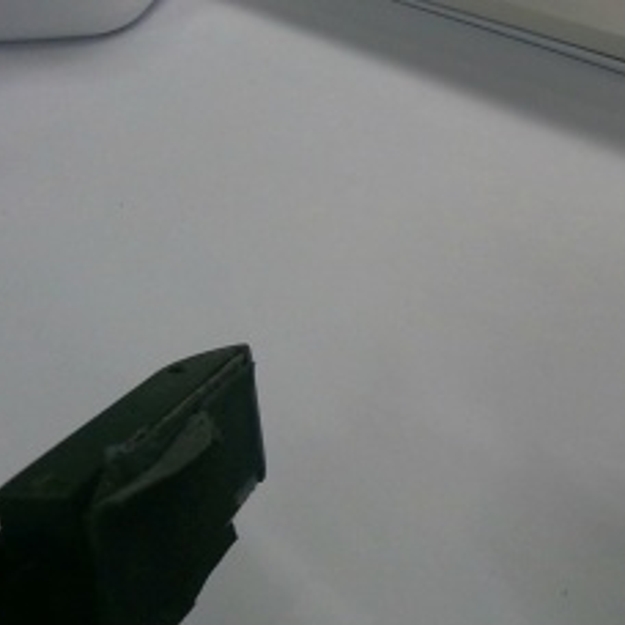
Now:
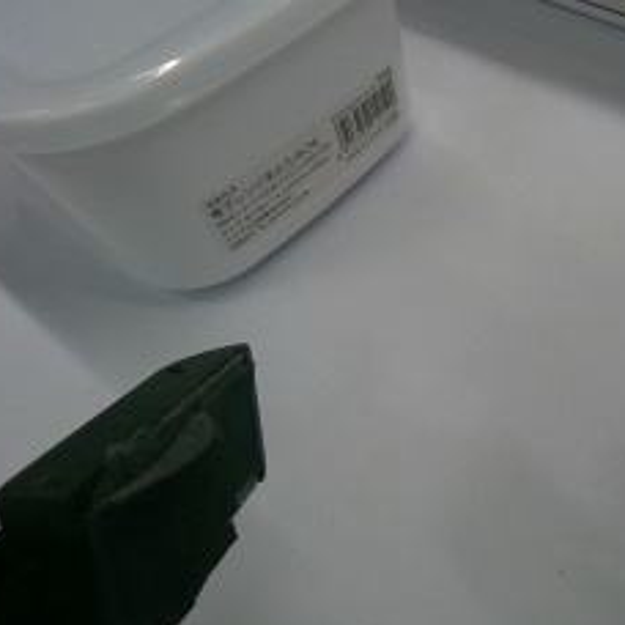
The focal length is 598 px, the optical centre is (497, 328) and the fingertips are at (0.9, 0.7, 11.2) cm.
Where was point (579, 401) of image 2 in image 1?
[585, 422]
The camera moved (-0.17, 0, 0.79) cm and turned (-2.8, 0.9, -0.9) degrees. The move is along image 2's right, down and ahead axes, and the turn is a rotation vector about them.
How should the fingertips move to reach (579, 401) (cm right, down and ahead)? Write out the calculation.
Match in image 1: (585, 422)
Lens distortion: small, but the parallax is too slight for a reliable depth
Depth ≈ 14.4 cm
Right of the camera = (x − centre x) × depth ÷ focal length = (579 − 497) × 14.4 ÷ 598 = 2.0 cm
Down from the camera = (y − centre y) × depth ÷ focal length = (401 − 328) × 14.4 ÷ 598 = 1.8 cm
Offset = (right, down, depth) − fingertips = (2.0, 1.8, 14.4) − (0.9, 0.7, 11.2) = (1.1, 1.1, 3.2) cm
Between the fingers? no
